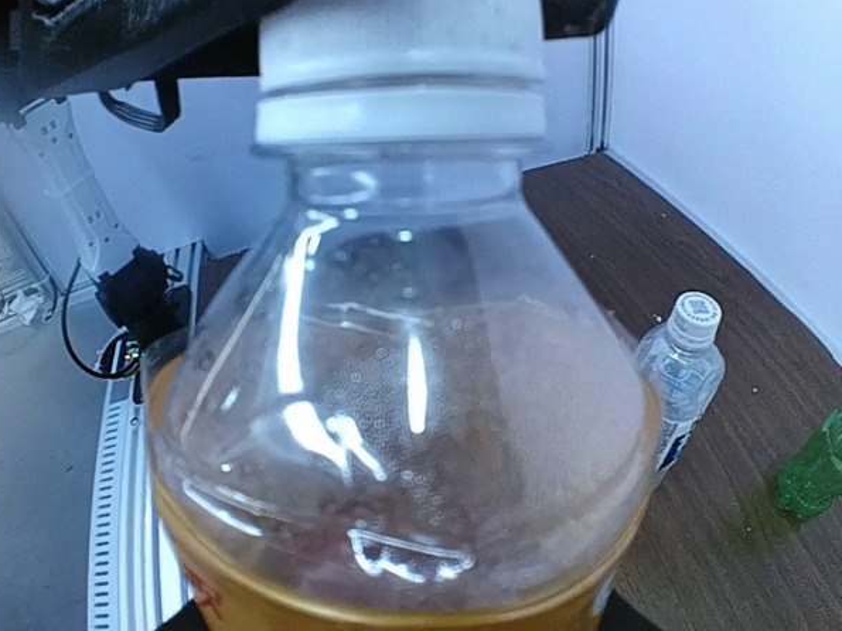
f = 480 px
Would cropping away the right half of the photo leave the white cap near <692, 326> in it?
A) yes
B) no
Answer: B
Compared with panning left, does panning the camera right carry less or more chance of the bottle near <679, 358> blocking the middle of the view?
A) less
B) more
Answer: B
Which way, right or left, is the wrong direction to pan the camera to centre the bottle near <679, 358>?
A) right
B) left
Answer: B
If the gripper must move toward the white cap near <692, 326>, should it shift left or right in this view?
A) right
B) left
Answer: A
